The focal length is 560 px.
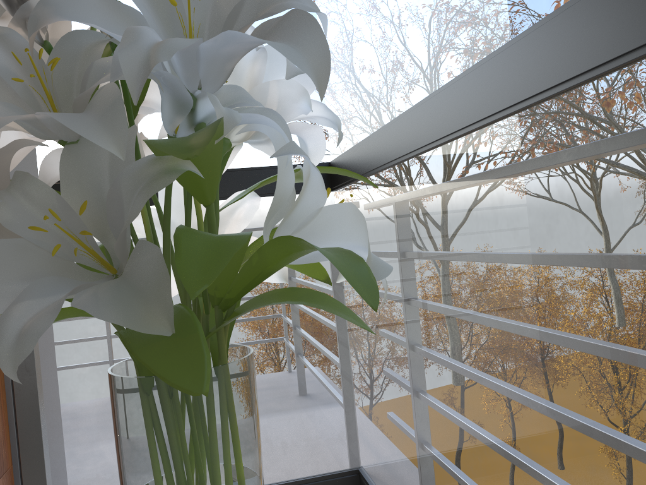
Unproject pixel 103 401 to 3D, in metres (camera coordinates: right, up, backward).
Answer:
(-2.45, -1.83, -6.24)

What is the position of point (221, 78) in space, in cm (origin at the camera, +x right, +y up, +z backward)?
(-8, 13, -44)

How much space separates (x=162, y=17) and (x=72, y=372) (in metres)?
3.55

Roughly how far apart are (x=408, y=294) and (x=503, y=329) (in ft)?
3.38

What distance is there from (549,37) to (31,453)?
53.6 inches

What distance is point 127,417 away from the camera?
0.50 m

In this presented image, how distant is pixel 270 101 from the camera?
1.99 ft

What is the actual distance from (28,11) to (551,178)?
2428 millimetres

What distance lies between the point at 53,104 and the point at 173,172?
13 cm

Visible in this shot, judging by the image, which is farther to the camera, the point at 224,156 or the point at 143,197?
the point at 224,156

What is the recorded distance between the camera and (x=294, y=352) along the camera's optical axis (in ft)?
23.1

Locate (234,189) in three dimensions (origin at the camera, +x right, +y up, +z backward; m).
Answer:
(-0.27, 0.15, -1.71)

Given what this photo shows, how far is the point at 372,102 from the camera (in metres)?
19.3

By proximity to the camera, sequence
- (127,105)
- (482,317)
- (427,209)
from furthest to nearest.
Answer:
(482,317)
(427,209)
(127,105)

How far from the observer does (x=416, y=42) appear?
3053 millimetres

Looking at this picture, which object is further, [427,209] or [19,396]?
[427,209]

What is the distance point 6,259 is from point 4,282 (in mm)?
18

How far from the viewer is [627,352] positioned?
4001 mm

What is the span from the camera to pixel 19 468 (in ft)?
5.15

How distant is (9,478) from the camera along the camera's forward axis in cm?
150

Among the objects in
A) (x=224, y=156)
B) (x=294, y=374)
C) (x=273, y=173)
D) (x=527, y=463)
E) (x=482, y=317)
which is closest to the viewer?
(x=224, y=156)

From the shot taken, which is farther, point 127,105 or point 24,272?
point 127,105

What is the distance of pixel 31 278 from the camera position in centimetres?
44
